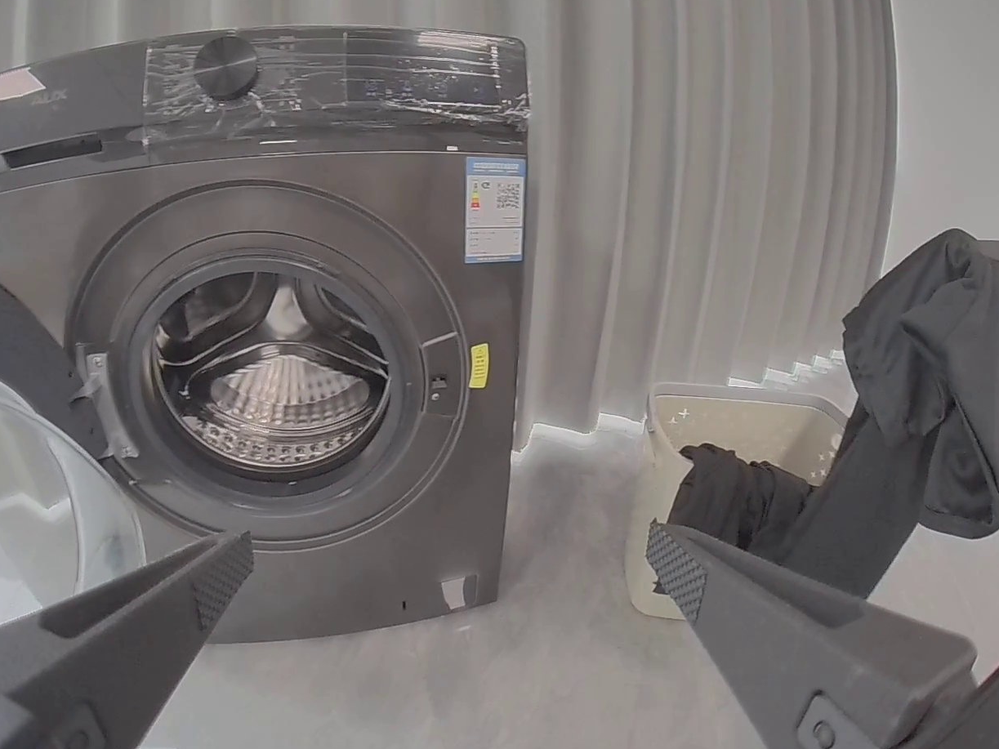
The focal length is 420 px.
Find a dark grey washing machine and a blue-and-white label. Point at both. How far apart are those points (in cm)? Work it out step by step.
Dark grey washing machine: at (264, 236), depth ≈ 38.9 cm
Blue-and-white label: at (498, 179), depth ≈ 42.1 cm
Offset in the image plane ≈ 23.9 cm
Depth offset = 42.1 - 38.9 = 3.2 cm
Distance = √(offset in the image plane² + depth offset²) = √(23.9² + 3.2²) = 24.1 cm
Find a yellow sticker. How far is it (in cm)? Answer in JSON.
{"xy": [481, 349], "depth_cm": 47.7}
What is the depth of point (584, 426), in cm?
114.5
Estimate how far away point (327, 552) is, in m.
0.518
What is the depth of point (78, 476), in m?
0.270
